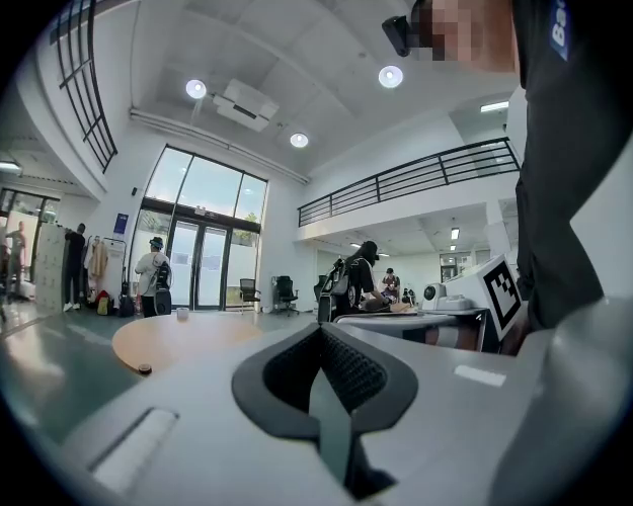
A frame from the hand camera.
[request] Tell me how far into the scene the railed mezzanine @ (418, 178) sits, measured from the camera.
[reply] Maybe 2.98 metres.
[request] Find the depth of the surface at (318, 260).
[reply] It's roughly 6.62 metres from the lens.
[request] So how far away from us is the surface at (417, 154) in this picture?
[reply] That's 3.00 metres.
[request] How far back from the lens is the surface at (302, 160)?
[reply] The camera is 5.82 metres from the surface at (302, 160).
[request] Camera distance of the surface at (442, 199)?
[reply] About 2.49 metres from the camera.
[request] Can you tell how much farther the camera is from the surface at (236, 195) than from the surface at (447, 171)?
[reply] Around 2.25 metres deeper.
